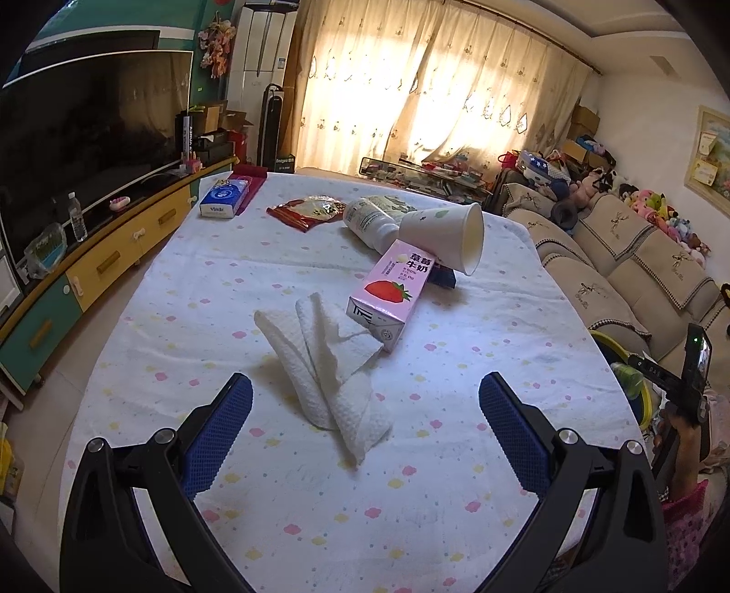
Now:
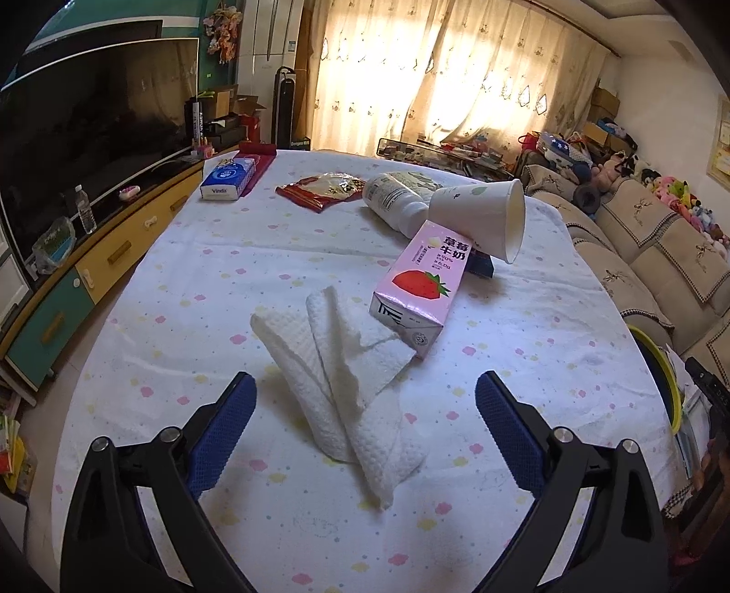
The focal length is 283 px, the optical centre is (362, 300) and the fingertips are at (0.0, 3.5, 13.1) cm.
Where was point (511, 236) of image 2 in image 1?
[468, 253]
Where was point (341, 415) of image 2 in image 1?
[323, 391]
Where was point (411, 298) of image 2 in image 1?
[379, 301]
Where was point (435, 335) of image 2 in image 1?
[398, 331]
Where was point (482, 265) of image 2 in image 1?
[445, 278]
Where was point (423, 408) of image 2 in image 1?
[390, 389]
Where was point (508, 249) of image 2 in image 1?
[465, 264]
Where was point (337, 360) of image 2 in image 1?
[320, 348]
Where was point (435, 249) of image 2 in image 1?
[402, 264]
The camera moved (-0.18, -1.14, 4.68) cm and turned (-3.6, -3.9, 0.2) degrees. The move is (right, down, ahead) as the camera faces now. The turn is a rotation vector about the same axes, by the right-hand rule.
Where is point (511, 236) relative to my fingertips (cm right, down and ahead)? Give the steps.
Match in image 1: (468, 253)
Lens distortion: too large to triangulate
Depth by eye: about 22.5 cm
Right of the camera: about 13.5 cm
Down from the camera: about -5.7 cm
Offset = (right, down, depth) - fingertips = (13.5, -5.7, 22.5) - (0.0, 3.5, 13.1) = (13.5, -9.2, 9.4) cm
Would the fingertips close on that exact spot? no
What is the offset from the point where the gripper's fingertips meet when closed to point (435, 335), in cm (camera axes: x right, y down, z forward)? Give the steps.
Match in image 1: (398, 331)
Lens distortion: small
With the camera's turn undone = (398, 331) rotated by (3.6, 3.9, -0.2) degrees = (418, 313)
Shift in y = 313 - 335 = -22 px
Pixels from centre = 313 - 300 = 13 px
Depth = (focal length * move down - pixels from centre * move ahead) / shift = (283 * (-1.14) - 13 * 4.68) / (-22) = (-322.62 - 60.84) / (-22) = -383.46 / (-22) = 17.4 cm
Right of the camera: about 4.7 cm
Down from the camera: about 2.2 cm
Offset = (right, down, depth) - fingertips = (4.7, 2.2, 17.4) - (0.0, 3.5, 13.1) = (4.7, -1.3, 4.3) cm
Would the fingertips close on that exact spot? no
